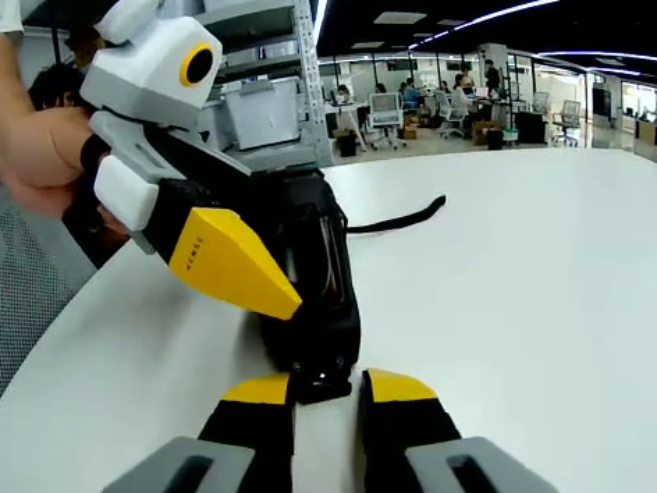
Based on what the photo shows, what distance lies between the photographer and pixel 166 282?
0.23m

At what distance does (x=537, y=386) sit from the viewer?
97 millimetres

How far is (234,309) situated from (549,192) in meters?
0.36

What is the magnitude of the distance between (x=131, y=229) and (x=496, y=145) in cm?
438.1

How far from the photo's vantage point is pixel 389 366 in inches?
5.12

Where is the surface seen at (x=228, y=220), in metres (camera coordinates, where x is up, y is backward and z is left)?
(0.009, -0.098, 0.034)

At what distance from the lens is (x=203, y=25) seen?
0.69 m

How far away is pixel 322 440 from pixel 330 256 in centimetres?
7.6

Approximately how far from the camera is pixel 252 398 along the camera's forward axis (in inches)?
3.34

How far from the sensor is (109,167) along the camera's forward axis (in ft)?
0.29

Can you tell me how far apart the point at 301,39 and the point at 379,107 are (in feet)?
10.35

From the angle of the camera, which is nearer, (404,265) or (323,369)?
(323,369)

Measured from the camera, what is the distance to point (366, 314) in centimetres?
16.6

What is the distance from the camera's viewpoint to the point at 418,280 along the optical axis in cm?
18.7

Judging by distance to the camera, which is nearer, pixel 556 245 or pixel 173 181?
pixel 173 181

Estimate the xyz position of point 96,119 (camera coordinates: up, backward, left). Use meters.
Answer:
(0.058, -0.098, 0.110)

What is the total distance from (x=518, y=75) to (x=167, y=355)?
6.37m

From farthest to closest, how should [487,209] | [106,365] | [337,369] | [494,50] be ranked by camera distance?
[494,50], [487,209], [106,365], [337,369]

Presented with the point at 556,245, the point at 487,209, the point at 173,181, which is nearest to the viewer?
the point at 173,181

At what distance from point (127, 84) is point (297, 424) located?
176mm

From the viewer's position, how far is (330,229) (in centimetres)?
11.9

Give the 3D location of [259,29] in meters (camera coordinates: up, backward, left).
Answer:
(0.859, -0.923, 0.279)

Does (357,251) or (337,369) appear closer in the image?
(337,369)
